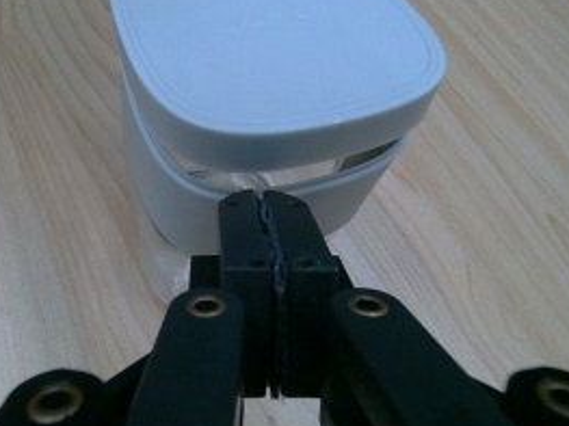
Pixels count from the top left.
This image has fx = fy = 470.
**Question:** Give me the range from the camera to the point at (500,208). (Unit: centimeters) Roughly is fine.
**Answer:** I'd say 27 cm.

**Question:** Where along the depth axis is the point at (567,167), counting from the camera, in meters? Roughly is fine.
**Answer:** About 0.29 m from the camera.

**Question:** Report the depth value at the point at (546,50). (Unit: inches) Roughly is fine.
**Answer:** Roughly 14 in from the viewpoint.

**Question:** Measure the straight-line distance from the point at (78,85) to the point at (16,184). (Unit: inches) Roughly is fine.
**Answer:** Best guess: 3 in.

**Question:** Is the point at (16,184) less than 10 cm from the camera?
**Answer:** Nope

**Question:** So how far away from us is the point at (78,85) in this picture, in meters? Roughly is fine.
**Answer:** Maybe 0.24 m.

